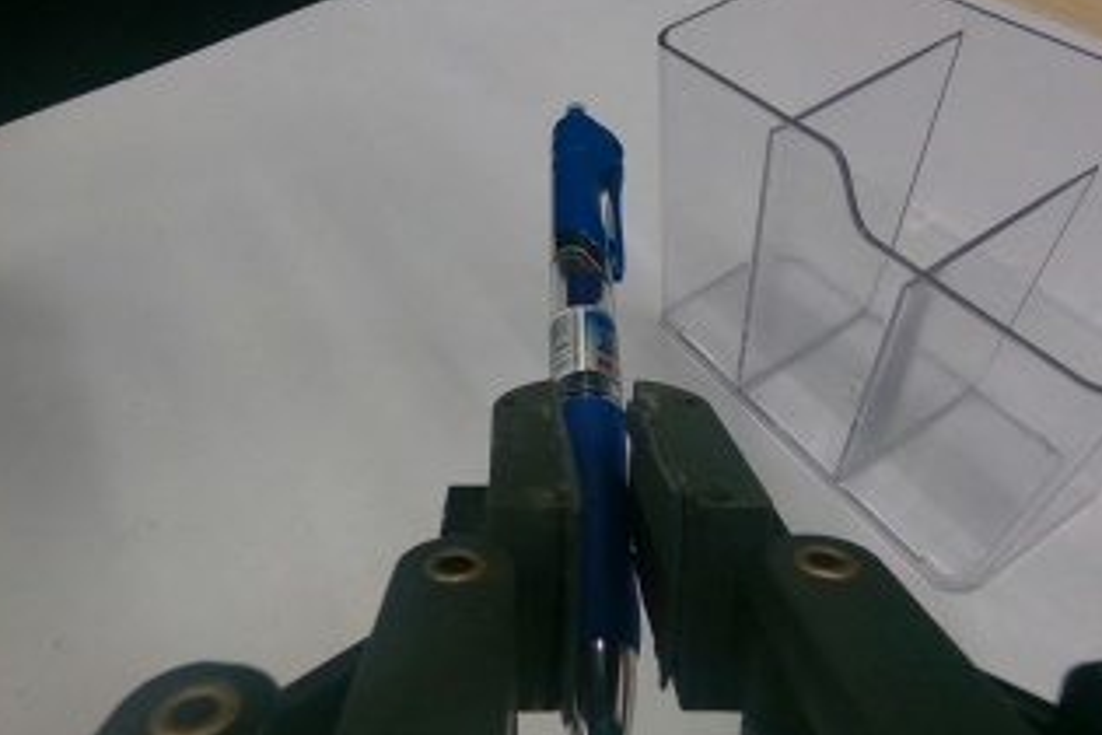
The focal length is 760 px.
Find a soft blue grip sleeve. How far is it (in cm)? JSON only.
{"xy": [592, 411], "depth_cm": 9.8}
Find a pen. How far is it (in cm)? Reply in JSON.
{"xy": [585, 148], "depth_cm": 16.4}
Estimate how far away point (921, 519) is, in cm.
19.3
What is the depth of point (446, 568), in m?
0.07
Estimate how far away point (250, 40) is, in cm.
42.5
